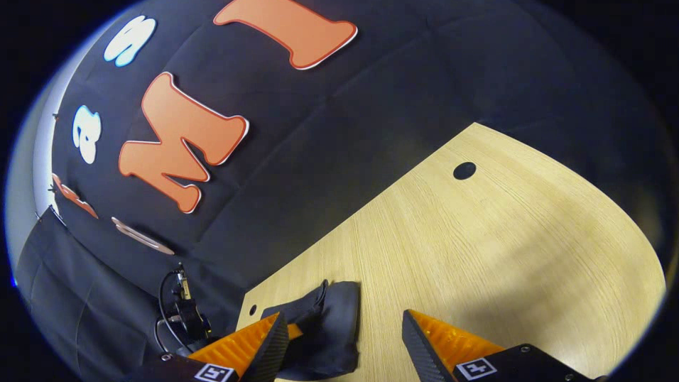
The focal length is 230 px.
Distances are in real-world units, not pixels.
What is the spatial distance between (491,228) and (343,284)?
31.6 cm

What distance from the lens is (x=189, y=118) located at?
405 millimetres

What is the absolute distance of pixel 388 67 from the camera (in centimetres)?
41.1

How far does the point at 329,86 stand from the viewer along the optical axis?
426 mm

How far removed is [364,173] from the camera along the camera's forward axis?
570 millimetres

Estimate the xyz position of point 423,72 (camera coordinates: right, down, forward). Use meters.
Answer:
(0.185, -0.309, 0.421)

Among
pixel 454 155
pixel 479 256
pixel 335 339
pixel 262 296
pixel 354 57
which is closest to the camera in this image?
pixel 479 256

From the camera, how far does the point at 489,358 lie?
0.055m

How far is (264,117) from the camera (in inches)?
17.48

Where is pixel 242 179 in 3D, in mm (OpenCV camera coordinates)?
(-241, -37, 529)

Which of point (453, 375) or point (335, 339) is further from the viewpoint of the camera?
point (335, 339)

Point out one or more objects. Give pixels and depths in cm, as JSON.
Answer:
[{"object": "jeans", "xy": [329, 334], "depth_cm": 34.3}]

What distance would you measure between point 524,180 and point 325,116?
41.9 cm

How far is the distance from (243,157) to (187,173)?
0.169m

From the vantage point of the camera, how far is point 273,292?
0.666 metres

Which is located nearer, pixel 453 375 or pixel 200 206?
pixel 453 375

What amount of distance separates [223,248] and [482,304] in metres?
0.746

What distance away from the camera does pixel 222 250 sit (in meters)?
0.681
